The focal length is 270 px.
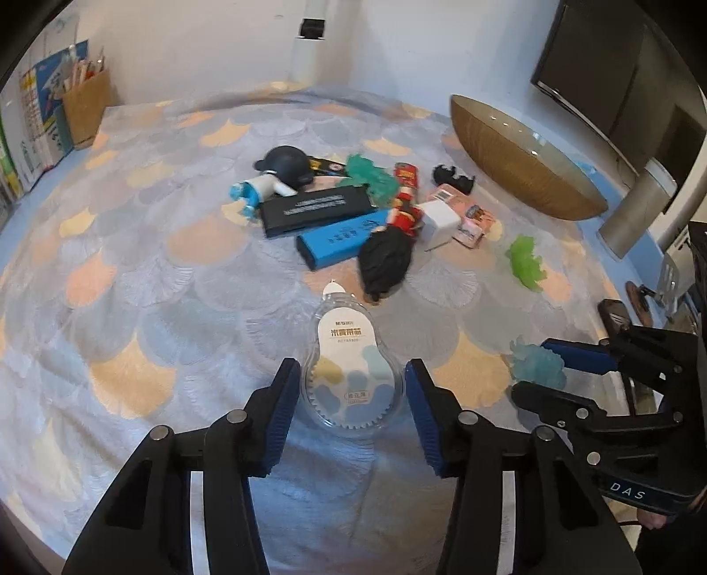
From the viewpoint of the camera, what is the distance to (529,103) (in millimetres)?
359

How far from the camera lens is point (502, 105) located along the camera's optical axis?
14.70 inches

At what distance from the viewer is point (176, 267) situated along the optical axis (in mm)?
145

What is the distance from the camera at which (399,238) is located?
0.495ft

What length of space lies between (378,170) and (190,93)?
15.38 inches

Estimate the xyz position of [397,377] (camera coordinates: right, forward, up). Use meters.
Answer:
(0.022, 0.121, -0.038)

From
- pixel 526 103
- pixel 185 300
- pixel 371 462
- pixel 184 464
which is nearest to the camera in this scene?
pixel 184 464

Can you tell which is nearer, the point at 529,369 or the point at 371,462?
the point at 371,462

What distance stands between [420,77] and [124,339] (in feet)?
1.71

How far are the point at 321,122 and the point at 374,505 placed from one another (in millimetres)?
338

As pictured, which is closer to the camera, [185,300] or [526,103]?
[185,300]

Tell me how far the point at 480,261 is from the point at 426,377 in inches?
5.32

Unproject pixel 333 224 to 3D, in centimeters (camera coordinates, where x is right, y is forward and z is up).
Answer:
(-1.1, 17.3, 4.7)

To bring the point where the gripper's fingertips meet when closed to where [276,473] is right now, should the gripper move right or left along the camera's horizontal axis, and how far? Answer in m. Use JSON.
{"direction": "left", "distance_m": 0.032}

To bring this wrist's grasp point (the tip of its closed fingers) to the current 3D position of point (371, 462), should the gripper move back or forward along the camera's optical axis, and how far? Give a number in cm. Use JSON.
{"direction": "back", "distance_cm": 2.4}

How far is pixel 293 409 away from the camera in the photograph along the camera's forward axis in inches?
3.95

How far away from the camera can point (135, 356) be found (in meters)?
0.11

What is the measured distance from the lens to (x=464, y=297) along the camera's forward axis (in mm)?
173

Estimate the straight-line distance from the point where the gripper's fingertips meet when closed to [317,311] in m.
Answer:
0.03

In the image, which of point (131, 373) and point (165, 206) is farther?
point (165, 206)

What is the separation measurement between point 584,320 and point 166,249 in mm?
352

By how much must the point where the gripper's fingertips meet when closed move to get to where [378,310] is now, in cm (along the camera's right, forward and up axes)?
(1.7, 2.5, 2.6)

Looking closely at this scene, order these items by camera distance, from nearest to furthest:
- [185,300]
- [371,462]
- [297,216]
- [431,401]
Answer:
[431,401] < [371,462] < [185,300] < [297,216]

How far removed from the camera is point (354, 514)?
3.59 inches

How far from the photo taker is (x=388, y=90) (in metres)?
0.36

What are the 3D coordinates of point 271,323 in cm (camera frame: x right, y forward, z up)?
(-4.1, 13.9, -1.4)

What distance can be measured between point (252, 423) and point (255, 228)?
13.6 centimetres
